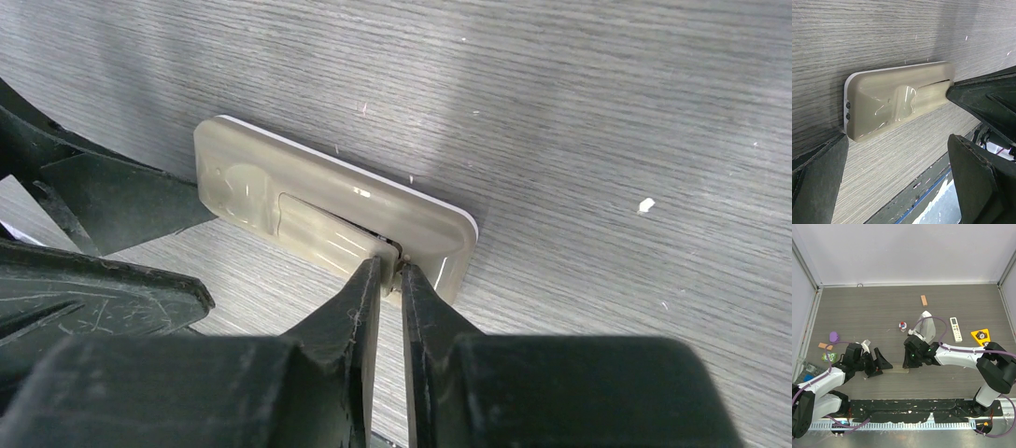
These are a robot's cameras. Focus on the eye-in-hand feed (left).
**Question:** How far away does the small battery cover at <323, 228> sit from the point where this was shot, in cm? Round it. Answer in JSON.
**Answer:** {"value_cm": 16}

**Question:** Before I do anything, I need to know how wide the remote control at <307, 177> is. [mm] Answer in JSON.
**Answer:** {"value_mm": 44}

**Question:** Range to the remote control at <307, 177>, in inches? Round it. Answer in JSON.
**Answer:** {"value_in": 6}

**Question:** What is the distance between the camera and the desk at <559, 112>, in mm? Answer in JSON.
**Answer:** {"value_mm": 126}

